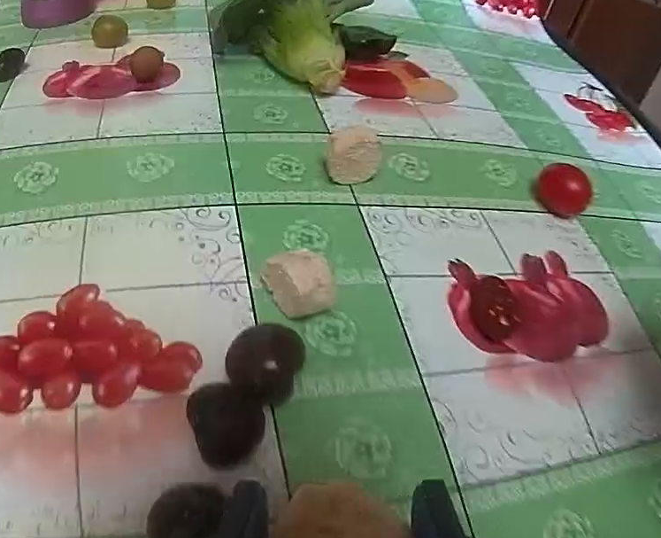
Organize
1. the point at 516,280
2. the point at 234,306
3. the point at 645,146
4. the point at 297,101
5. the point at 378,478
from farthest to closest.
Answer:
the point at 645,146 > the point at 297,101 > the point at 516,280 > the point at 234,306 > the point at 378,478

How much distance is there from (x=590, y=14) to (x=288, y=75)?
122.0 cm

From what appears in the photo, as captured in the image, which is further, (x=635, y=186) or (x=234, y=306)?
(x=635, y=186)

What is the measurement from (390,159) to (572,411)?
0.162m

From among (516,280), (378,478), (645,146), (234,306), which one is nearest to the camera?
(378,478)

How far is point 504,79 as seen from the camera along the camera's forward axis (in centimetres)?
40.9

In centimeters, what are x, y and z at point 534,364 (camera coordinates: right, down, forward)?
(8.6, 3.8, 21.5)

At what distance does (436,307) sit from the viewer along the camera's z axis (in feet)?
0.739

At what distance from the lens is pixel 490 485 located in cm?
17.4

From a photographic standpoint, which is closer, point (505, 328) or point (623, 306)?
point (505, 328)

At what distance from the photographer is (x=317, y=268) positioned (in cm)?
19.6

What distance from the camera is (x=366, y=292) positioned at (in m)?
0.224

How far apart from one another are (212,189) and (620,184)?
270 mm

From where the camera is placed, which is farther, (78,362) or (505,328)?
(505,328)

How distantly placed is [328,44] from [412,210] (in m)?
0.126

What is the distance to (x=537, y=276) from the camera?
0.252 m

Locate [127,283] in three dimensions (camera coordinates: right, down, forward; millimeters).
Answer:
(-80, 4, 204)

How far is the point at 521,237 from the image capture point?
271mm

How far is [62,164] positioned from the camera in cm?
24.7

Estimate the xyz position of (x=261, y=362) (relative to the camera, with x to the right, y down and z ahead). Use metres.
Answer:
(-0.022, 0.029, 0.170)

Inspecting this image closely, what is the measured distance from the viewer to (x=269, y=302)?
210 mm

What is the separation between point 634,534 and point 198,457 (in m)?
0.166

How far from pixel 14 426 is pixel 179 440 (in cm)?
5.9
